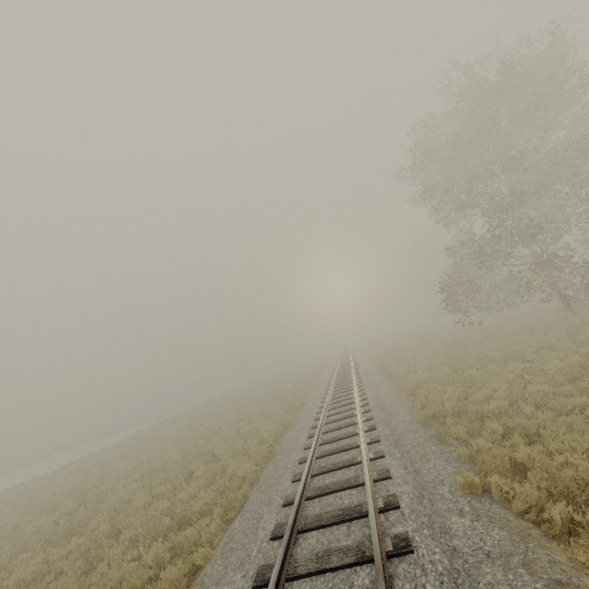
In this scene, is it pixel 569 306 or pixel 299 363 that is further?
pixel 299 363

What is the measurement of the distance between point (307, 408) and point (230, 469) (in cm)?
670

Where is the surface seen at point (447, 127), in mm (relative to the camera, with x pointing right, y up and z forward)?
(10870, 11849, 20891)

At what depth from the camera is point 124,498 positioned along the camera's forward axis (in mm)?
11914

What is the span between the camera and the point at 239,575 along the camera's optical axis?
198 inches

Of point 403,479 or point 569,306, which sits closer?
point 403,479

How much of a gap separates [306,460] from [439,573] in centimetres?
531

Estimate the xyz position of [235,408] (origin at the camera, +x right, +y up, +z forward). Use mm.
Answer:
(-5593, -10710, 27750)

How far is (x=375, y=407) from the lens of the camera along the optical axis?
12.0m

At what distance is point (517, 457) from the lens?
19.2 ft

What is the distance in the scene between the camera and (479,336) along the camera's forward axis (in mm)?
22062

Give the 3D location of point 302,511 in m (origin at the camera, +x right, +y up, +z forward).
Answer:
(0.16, -4.45, 6.04)

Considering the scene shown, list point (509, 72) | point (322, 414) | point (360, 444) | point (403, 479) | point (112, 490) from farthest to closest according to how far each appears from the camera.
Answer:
point (509, 72)
point (112, 490)
point (322, 414)
point (360, 444)
point (403, 479)

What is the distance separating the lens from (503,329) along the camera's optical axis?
21344 mm

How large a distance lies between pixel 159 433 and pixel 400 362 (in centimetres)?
2235

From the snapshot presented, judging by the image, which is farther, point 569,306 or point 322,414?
point 569,306

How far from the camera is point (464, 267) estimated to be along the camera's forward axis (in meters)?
21.0

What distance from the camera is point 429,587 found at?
358cm

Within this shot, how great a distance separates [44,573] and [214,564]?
20.7 ft

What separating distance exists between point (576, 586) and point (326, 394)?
49.8 ft

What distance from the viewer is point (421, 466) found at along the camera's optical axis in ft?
21.9

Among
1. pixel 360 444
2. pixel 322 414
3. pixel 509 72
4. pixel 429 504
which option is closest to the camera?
pixel 429 504
